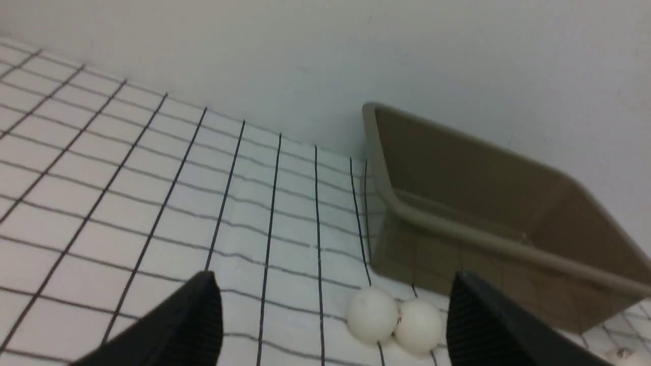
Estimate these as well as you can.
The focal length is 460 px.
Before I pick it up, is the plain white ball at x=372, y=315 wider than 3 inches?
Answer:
No
